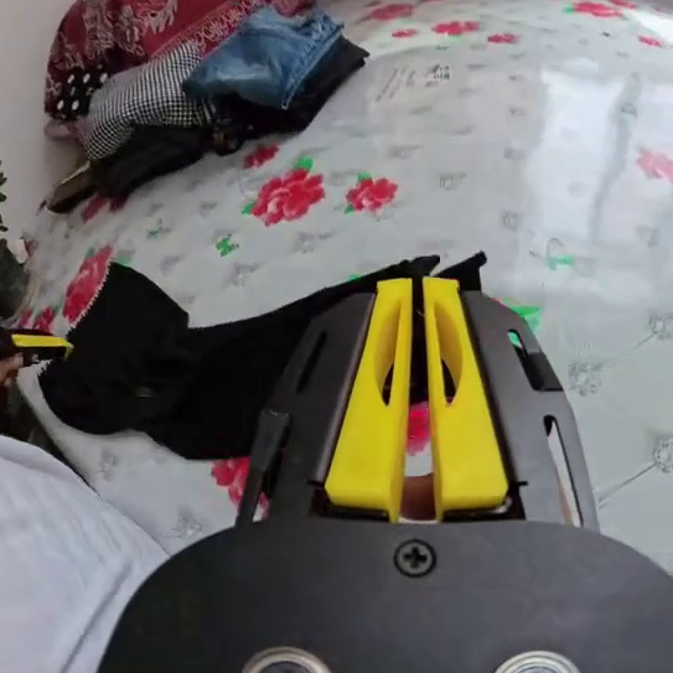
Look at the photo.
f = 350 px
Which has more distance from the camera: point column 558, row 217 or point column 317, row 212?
The more distant is point column 317, row 212.
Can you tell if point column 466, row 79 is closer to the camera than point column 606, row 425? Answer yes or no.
no
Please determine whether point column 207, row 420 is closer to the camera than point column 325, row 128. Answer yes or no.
yes
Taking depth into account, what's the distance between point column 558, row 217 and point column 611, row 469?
It comes to 477 millimetres.
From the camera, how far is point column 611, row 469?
Somewhere near 380 millimetres.
